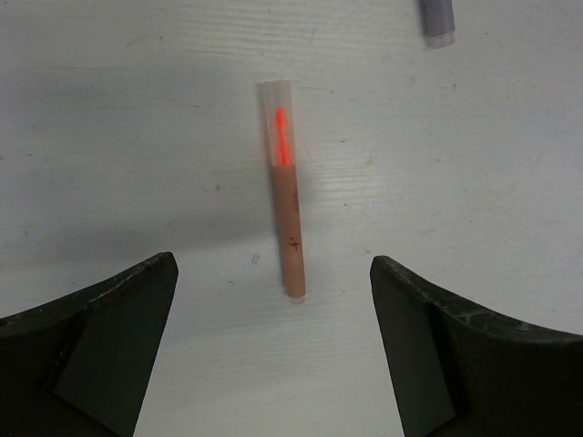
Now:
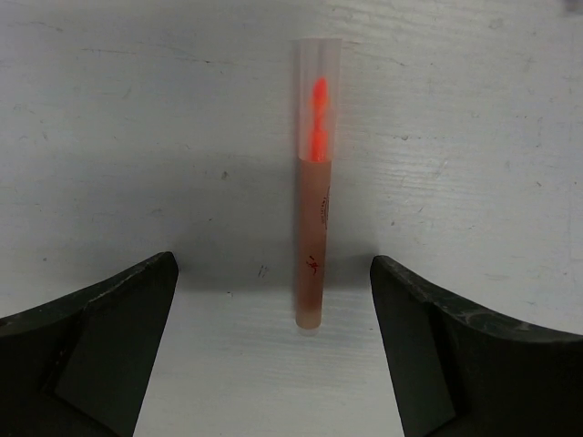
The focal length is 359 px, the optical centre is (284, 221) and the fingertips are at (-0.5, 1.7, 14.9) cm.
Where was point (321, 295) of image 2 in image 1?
[302, 268]
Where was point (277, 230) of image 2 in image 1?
[261, 223]
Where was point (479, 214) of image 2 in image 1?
[403, 187]
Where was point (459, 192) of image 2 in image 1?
[387, 174]
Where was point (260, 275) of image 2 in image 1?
[254, 262]
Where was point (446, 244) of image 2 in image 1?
[385, 213]
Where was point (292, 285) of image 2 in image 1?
[280, 266]
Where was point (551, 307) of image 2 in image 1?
[467, 248]
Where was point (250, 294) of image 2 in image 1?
[248, 280]
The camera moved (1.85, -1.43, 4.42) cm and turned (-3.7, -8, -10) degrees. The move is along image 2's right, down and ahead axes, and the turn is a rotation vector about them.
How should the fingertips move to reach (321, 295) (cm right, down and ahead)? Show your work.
Same point in image 1: (302, 268)
Lens distortion: small
With the camera's turn undone = (302, 268) rotated by (3.7, 8, 10) degrees = (346, 252)
Shift in y = 252 - 295 = -43 px
Pixels from centre = 252 - 221 = 31 px
Depth = (focal length * move down - pixels from centre * move ahead) / shift = (359 * (-1.43) - 31 * 4.42) / (-43) = (-513.37 - 137.02) / (-43) = -650.39 / (-43) = 15.1 cm
Right of the camera = (x - centre x) * depth / focal length = (321 - 284) * 15.1 / 359 = 1.6 cm
Down from the camera = (y - centre y) * depth / focal length = (295 - 221) * 15.1 / 359 = 3.1 cm
Offset = (right, down, depth) - fingertips = (1.6, 3.1, 15.1) - (-0.5, 1.7, 14.9) = (2.1, 1.4, 0.2) cm
Would closing now pinch that exact spot? maybe
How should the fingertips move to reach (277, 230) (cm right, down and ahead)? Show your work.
Same point in image 1: (261, 223)
Lens distortion: small
With the camera's turn undone = (261, 223) rotated by (3.7, 8, 10) degrees = (313, 200)
Shift in x = 313 - 277 = 36 px
Pixels from centre = 313 - 284 = 29 px
Depth = (focal length * move right - pixels from centre * move ahead) / shift = (359 * 1.85 - 29 * 4.42) / 36 = (664.15 - 128.18) / 36 = 535.97 / 36 = 14.9 cm
Right of the camera = (x - centre x) * depth / focal length = (277 - 284) * 14.9 / 359 = -0.3 cm
Down from the camera = (y - centre y) * depth / focal length = (230 - 221) * 14.9 / 359 = 0.4 cm
Offset = (right, down, depth) - fingertips = (-0.3, 0.4, 14.9) - (-0.5, 1.7, 14.9) = (0.2, -1.3, 0.0) cm
Would closing now pinch that exact spot? maybe
